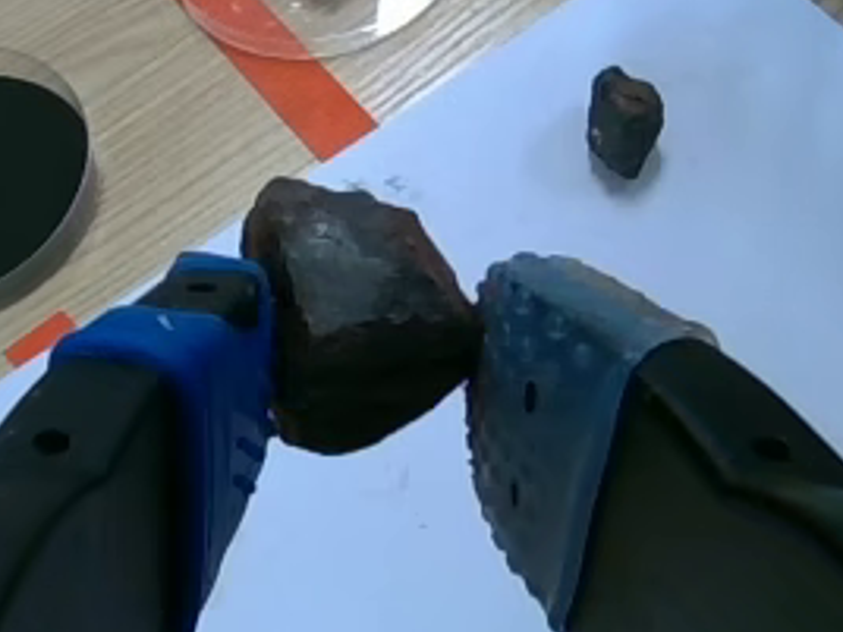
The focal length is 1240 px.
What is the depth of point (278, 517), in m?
0.302
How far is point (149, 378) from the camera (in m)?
0.111
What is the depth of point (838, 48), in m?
0.336
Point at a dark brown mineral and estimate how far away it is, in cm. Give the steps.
Pixel: (379, 331)
Opposite edges: (343, 193), (389, 431)
Size in the image = √((389 - 343)² + (431 - 193)²) = 242 px
Actual size ≈ 2.8 cm
Distance from the camera = focal length × actual size / size in the image = 1240 × 2.8 / 242 = 14.3 cm
